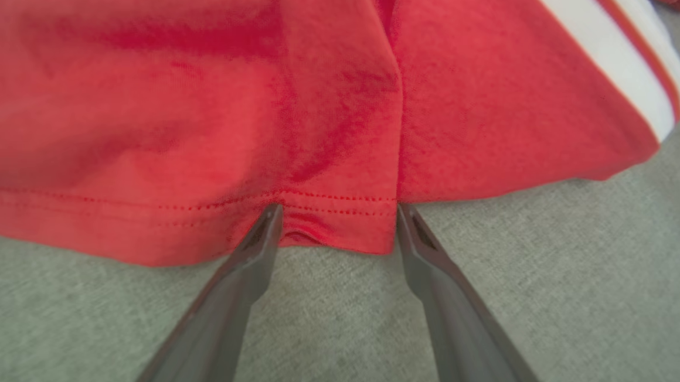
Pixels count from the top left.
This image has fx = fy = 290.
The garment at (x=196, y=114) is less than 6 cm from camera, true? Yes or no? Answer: no
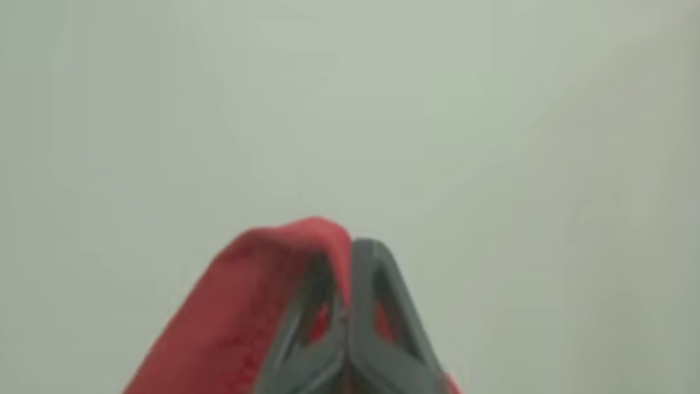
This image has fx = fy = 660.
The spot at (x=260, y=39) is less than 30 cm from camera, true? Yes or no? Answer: no
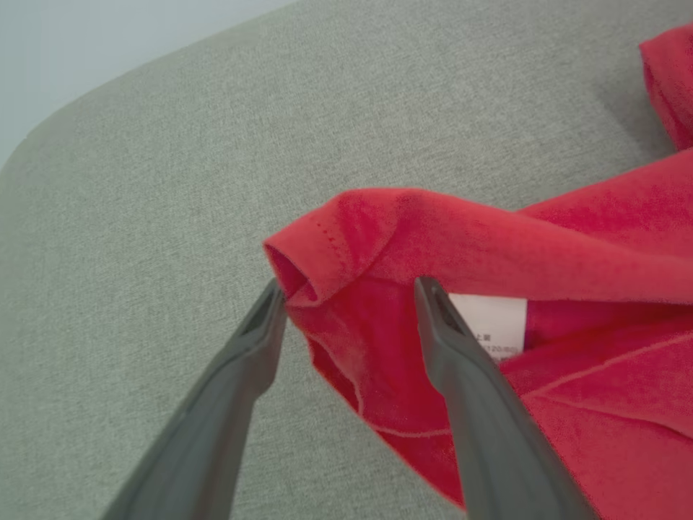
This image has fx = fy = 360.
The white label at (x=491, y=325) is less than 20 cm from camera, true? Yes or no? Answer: yes
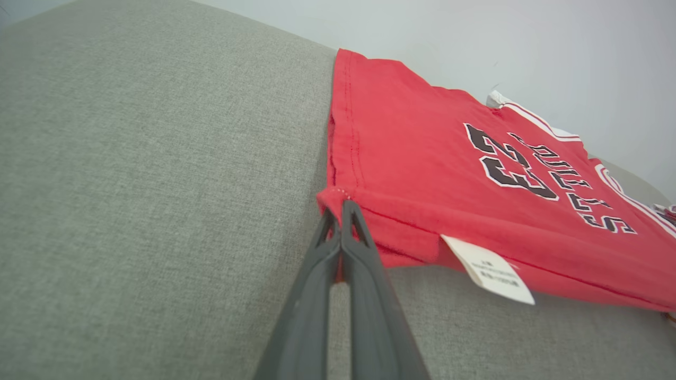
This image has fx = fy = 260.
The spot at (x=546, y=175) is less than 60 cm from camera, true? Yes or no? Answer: yes
